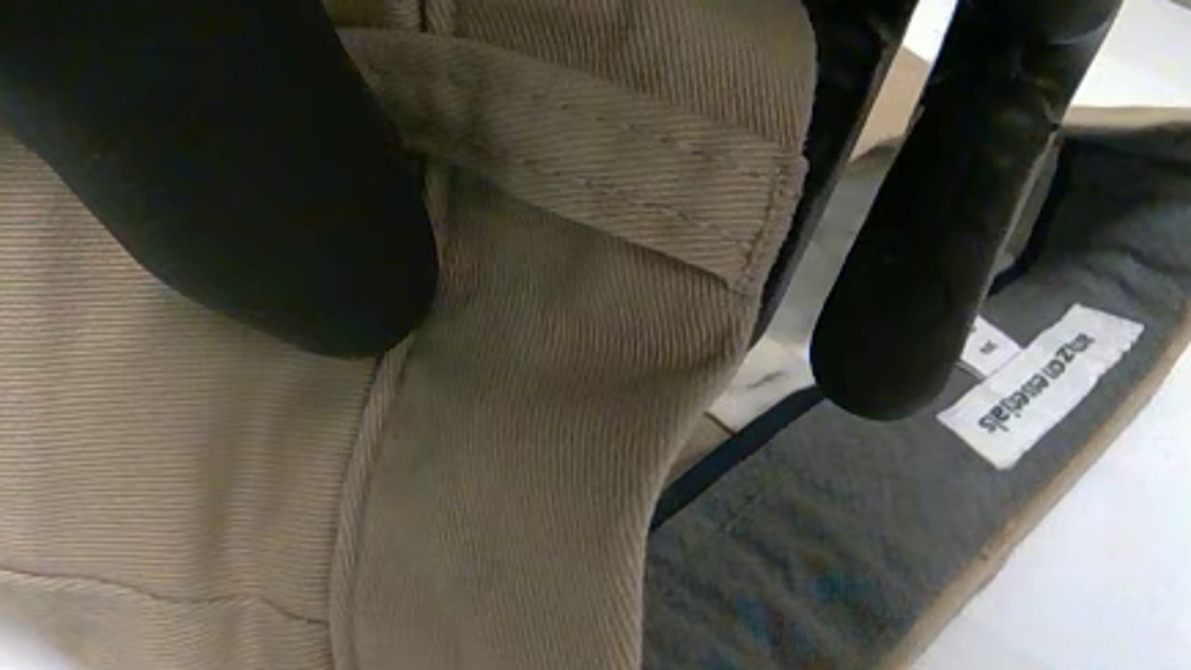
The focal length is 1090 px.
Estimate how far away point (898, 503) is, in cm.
20.1
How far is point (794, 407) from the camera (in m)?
0.220
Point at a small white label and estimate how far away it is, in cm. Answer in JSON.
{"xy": [1044, 383], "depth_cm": 23.7}
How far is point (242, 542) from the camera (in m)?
0.121
